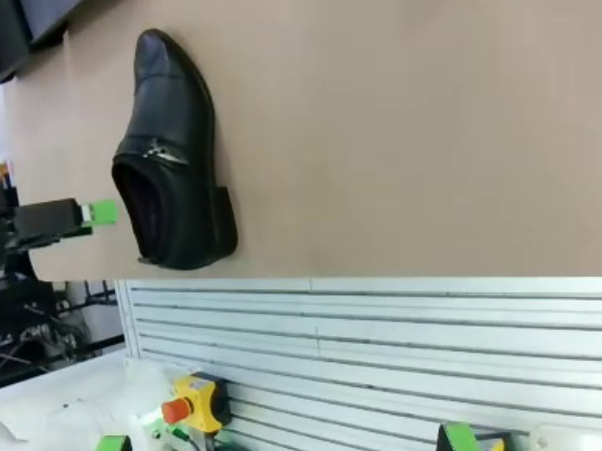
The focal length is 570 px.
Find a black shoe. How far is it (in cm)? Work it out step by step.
Position in the image: (164, 160)
Endpoints: (114, 160), (213, 141)
Apparent size = √((213 - 114)² + (160 - 141)²) = 101 px
Real size ≈ 10.4 cm
Depth = focal length × real size / apparent size = 570 × 10.4 / 101 = 58.7 cm
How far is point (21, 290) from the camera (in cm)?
323.1
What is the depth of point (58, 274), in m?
0.953
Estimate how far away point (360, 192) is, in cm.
47.0
